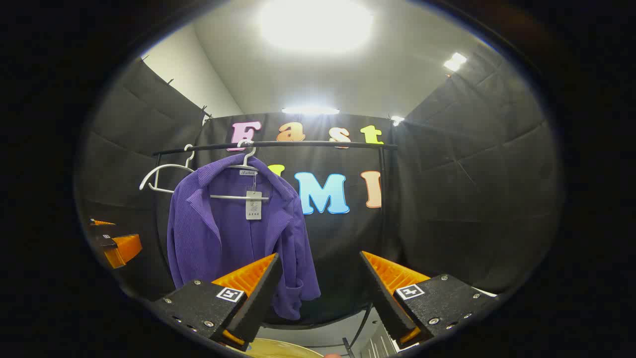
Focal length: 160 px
**What's the distance to the spot at (451, 207) from the camera position?**
About 58 cm

**depth check: the spot at (358, 64) vs the spot at (242, 138), which is farther**
The spot at (358, 64)

**what is the distance from camera to the spot at (343, 81) minus the distance to the spot at (375, 123)**
About 75 cm

**What distance is the spot at (392, 129) from the camera at?**
About 127 cm

